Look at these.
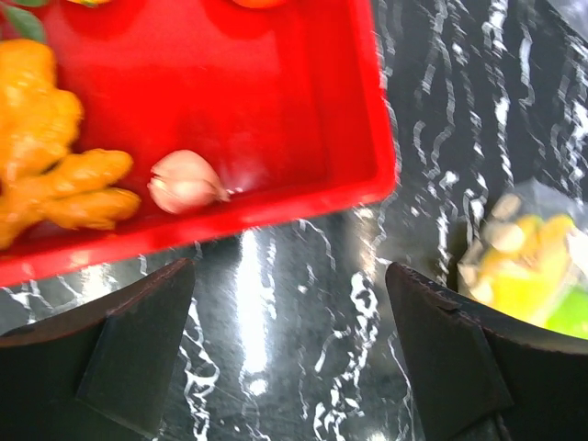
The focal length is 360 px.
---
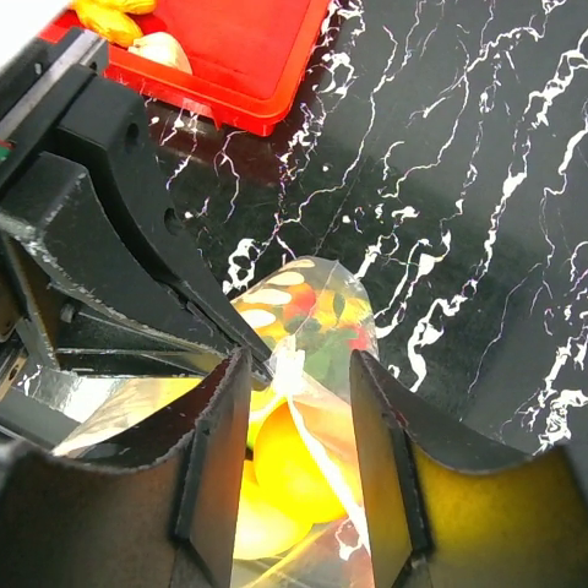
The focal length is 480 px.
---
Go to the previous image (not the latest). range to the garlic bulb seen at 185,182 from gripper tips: 5.1 inches
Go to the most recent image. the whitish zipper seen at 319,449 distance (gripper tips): 1.7 inches
